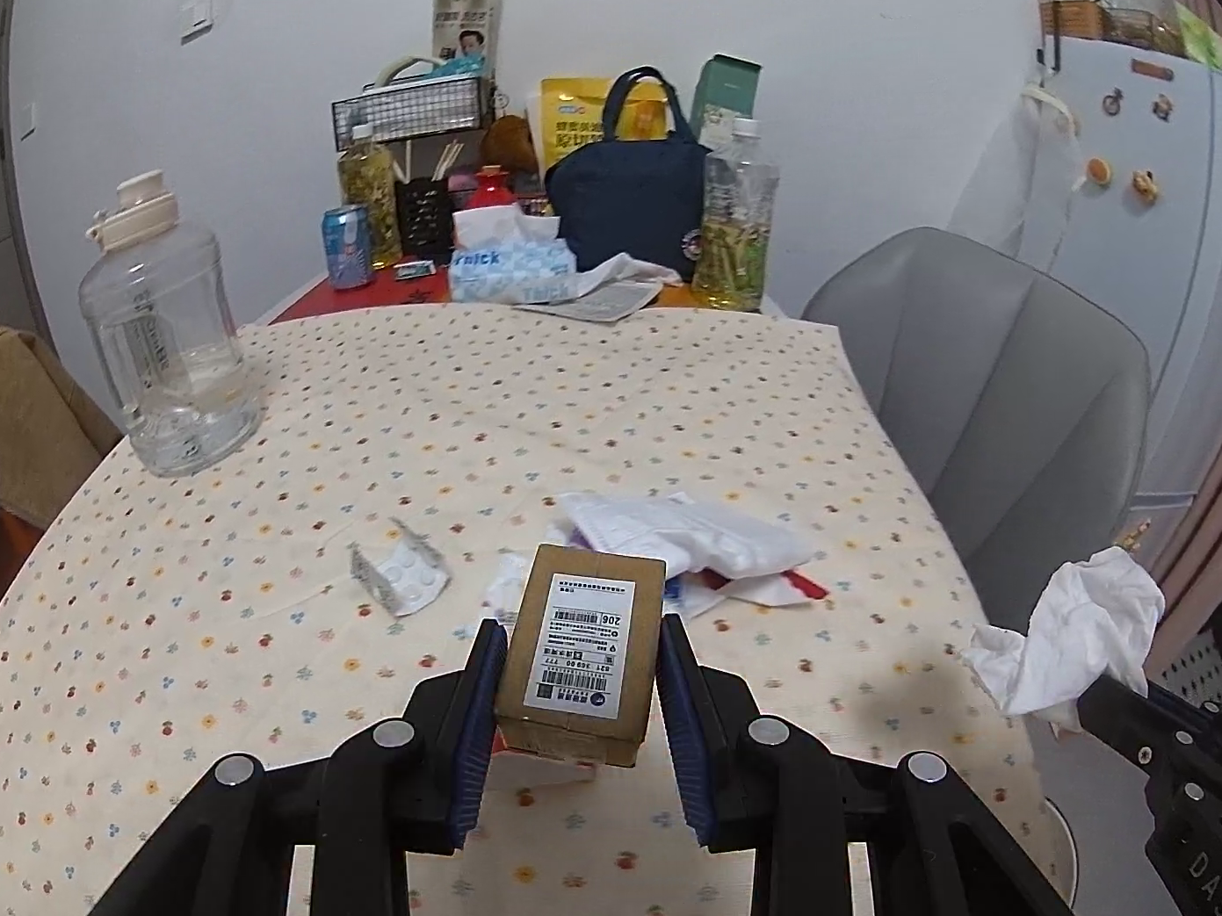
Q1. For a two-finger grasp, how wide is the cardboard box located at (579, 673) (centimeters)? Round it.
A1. 3 cm

